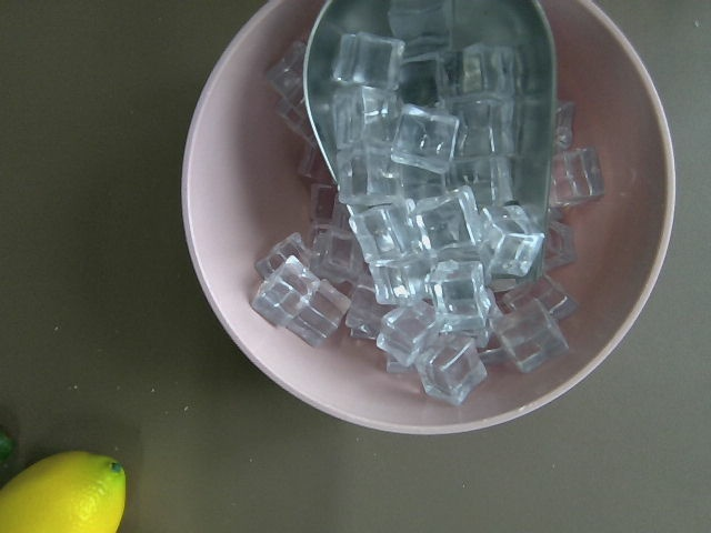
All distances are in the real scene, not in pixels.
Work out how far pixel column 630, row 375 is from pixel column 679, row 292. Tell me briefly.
I'd say 6 cm.
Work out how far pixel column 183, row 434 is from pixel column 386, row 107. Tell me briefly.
I'd say 24 cm.
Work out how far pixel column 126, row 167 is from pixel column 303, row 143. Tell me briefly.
I'd say 12 cm.
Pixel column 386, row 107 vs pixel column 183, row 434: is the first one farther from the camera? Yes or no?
No
